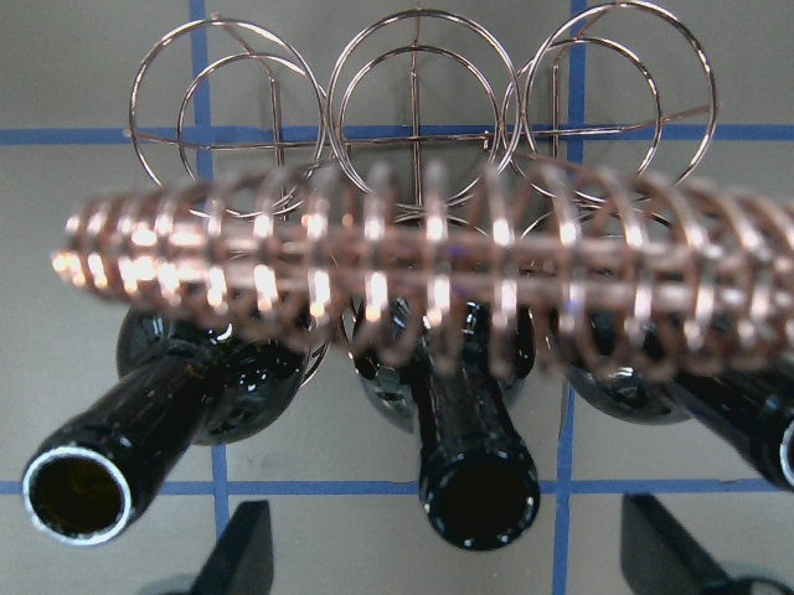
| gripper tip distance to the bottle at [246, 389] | 0.083 metres |
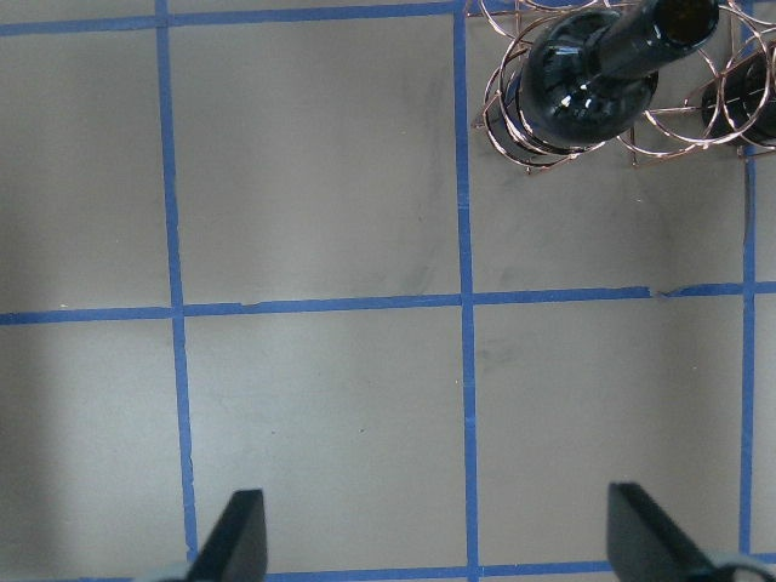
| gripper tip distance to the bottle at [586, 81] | 0.220 metres |
